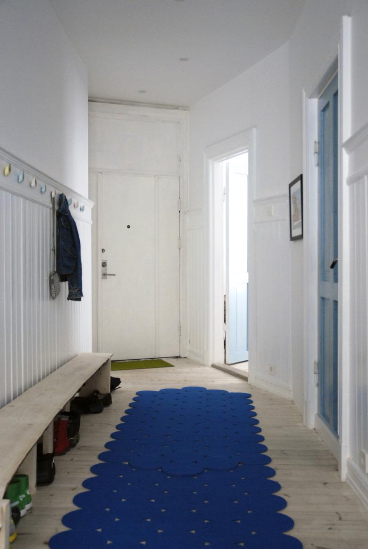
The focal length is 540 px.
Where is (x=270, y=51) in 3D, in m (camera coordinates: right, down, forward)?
(0.76, -1.96, 4.73)

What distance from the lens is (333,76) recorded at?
10.4 ft

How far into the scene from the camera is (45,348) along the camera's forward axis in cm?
367

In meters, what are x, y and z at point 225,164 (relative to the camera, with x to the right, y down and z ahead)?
(0.45, -1.19, 5.84)

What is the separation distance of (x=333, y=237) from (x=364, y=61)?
106cm

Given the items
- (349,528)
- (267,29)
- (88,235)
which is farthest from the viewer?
(88,235)

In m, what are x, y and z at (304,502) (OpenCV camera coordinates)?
(0.55, 1.04, 2.47)

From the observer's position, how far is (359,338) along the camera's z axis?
253 centimetres

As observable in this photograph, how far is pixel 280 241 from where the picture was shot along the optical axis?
4570mm

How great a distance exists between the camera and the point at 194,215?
244 inches

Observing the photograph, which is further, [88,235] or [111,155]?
[111,155]

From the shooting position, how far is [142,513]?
2.32m

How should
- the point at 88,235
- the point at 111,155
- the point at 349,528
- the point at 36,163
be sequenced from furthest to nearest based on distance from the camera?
1. the point at 111,155
2. the point at 88,235
3. the point at 36,163
4. the point at 349,528

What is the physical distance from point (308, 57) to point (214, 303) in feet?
9.32

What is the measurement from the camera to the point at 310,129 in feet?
12.0

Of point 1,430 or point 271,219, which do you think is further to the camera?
point 271,219

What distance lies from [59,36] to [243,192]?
2687mm

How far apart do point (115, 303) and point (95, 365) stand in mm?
2176

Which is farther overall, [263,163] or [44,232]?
[263,163]

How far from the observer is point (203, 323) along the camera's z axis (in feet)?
19.6

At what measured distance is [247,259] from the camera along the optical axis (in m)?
5.84

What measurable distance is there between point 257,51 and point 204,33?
0.59 meters

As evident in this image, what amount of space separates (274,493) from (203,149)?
4.18m
